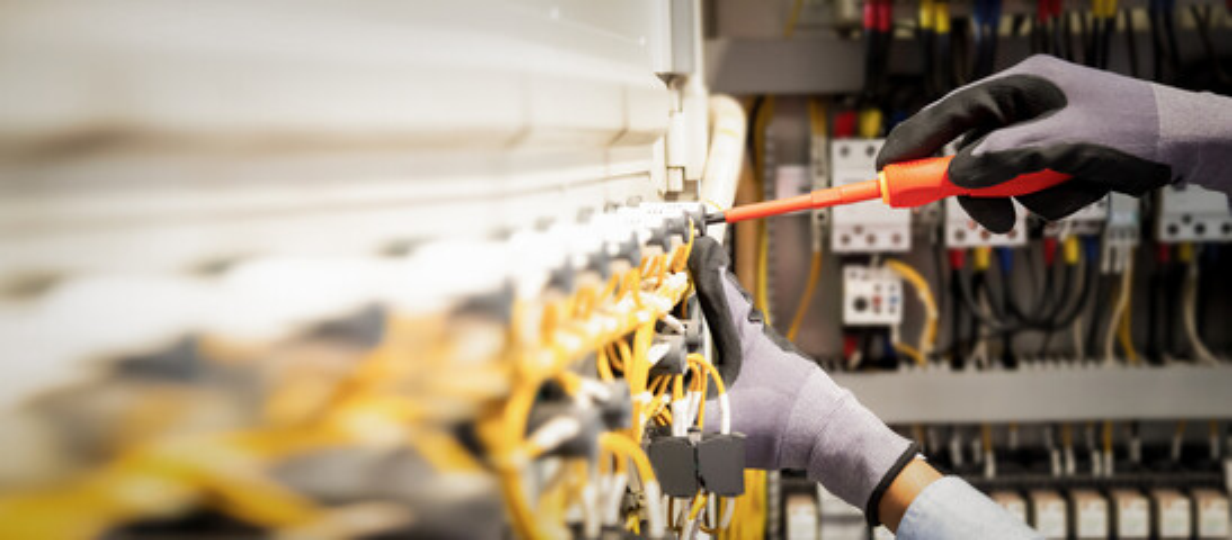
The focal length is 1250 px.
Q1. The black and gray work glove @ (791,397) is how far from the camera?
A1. Depth: 75.4 cm.

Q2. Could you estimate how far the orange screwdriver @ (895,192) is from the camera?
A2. Close to 67.8 cm.

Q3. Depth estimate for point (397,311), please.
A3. I'd estimate 33.7 cm.

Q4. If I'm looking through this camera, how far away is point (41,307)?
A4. The depth is 29.8 cm.

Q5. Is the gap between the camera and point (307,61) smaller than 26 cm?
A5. No

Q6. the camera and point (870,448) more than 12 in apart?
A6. Yes

